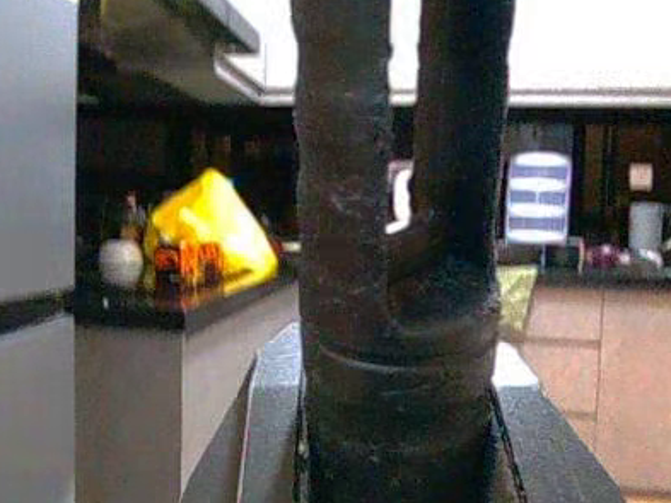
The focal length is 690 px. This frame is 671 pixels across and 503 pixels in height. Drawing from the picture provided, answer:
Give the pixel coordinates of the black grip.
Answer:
(398, 280)

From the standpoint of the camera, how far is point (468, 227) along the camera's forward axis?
0.230 ft

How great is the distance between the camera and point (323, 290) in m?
0.065

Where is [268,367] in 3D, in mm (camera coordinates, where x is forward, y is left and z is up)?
(87, 8, -15)

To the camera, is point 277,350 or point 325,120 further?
point 277,350

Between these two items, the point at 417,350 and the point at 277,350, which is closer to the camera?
the point at 417,350

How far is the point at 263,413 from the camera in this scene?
78 millimetres

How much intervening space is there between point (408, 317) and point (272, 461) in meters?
0.021

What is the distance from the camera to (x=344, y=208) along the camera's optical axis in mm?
61

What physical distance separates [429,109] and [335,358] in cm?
2.6

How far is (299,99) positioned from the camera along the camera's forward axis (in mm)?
61

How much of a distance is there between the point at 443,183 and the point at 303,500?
1.40 inches

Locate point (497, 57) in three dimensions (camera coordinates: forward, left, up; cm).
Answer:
(6.4, -1.5, 1.8)

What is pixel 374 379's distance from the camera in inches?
2.58

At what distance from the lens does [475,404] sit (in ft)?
0.232

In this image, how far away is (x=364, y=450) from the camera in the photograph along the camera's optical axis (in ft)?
0.230
